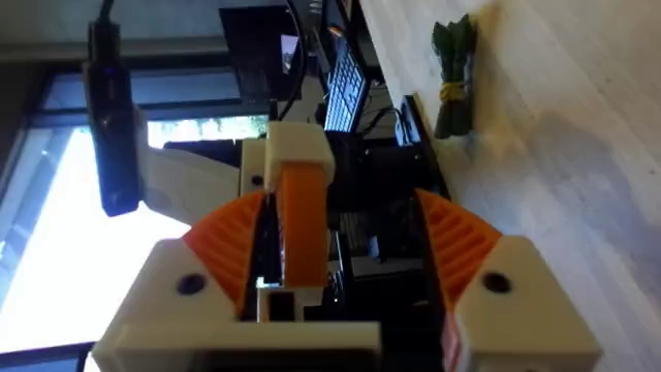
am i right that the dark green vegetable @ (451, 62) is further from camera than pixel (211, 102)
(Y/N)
N
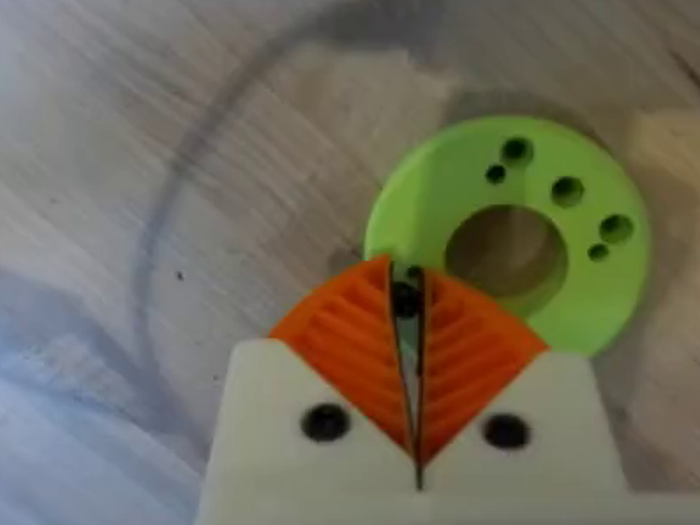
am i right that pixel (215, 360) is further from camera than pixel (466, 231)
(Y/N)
Y
